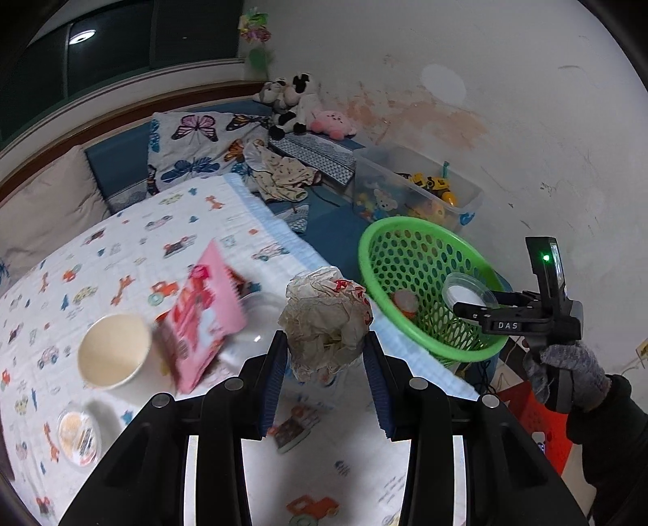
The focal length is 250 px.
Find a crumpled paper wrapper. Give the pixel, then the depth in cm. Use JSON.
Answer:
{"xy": [326, 319], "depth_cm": 11.4}

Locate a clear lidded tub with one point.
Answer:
[79, 436]

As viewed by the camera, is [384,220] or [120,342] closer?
[120,342]

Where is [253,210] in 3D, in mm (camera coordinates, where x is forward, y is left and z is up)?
(391, 115, 107)

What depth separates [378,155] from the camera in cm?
89.8

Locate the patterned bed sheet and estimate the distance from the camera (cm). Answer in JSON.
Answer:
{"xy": [121, 251], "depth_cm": 29.5}

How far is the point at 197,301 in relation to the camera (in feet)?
0.547

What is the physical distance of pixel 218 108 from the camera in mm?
937

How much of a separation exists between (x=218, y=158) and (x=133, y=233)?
2.481ft

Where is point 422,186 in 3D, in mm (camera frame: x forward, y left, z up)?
(678, -300, 268)

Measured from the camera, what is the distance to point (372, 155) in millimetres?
867

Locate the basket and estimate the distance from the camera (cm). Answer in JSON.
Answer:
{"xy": [388, 230], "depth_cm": 39.8}

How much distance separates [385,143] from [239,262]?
95.8cm

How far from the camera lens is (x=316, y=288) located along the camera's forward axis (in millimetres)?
126

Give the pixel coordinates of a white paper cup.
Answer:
(111, 350)

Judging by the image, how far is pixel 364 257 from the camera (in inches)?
12.34

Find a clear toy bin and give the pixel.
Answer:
(421, 189)

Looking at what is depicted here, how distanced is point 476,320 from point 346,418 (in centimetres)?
17.3

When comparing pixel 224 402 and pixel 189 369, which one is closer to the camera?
pixel 224 402

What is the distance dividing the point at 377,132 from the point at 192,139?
0.815 metres

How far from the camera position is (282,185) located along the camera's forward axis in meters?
0.987

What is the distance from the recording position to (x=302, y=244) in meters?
0.344

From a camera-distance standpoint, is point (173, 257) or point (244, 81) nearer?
point (173, 257)
